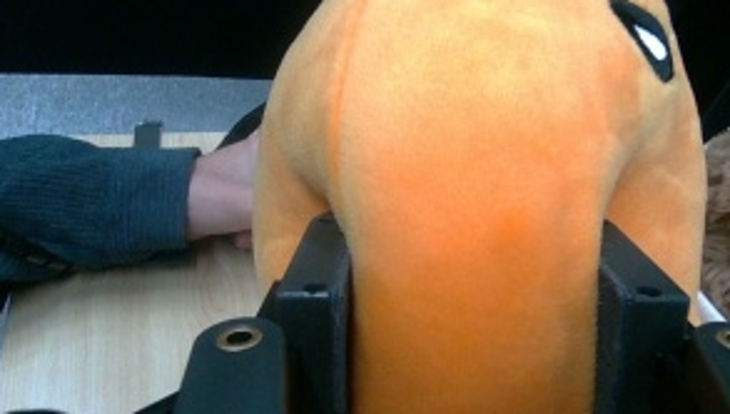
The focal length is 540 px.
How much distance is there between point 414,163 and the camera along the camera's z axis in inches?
3.15

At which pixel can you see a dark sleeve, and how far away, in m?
(13,220), 0.320 m

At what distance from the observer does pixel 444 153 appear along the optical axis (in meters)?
0.079

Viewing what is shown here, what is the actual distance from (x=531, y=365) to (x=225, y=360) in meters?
0.044

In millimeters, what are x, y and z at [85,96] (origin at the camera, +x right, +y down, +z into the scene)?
(-715, -284, 1451)

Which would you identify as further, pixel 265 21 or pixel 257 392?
pixel 265 21

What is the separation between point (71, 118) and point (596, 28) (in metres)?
1.517

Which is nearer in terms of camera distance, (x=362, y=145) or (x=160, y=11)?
(x=362, y=145)

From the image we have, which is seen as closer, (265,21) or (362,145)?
(362,145)

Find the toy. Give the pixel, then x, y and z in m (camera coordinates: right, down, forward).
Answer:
[474, 190], at (0.016, -0.002, 0.078)

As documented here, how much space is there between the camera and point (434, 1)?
0.282 feet

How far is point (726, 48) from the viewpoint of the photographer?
1.227m

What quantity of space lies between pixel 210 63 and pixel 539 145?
148.5 cm

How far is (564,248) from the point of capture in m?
0.078

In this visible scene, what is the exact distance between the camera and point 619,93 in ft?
0.277

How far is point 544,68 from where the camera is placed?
8.1 cm

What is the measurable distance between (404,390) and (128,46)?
1457mm

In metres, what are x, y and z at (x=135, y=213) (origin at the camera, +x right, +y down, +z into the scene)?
(-0.139, 0.004, 0.339)

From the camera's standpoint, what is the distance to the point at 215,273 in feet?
1.297
